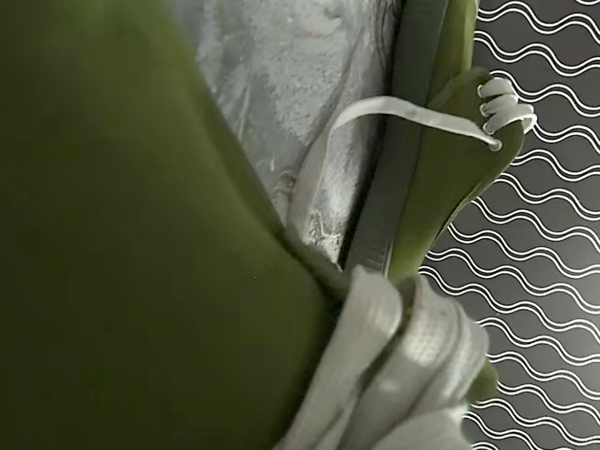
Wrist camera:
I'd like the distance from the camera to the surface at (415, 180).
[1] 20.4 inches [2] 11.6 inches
[2]
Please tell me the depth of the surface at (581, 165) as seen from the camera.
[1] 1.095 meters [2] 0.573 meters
[2]
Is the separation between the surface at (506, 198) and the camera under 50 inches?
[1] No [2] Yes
[2]
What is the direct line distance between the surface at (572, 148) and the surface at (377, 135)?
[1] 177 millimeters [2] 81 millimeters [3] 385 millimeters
[3]
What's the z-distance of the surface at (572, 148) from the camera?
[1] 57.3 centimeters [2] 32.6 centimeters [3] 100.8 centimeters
[1]
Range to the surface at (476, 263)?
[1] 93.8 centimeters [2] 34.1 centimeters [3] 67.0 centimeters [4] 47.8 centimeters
[3]
